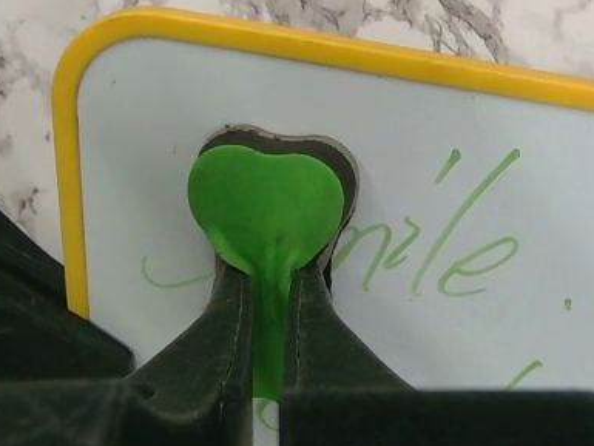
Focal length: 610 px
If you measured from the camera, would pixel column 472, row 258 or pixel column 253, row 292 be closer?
pixel column 253, row 292
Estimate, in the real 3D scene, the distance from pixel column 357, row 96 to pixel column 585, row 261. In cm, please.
7.5
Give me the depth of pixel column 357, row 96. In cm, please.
14.0
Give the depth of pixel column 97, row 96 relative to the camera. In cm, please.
14.6
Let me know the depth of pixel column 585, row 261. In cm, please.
15.7
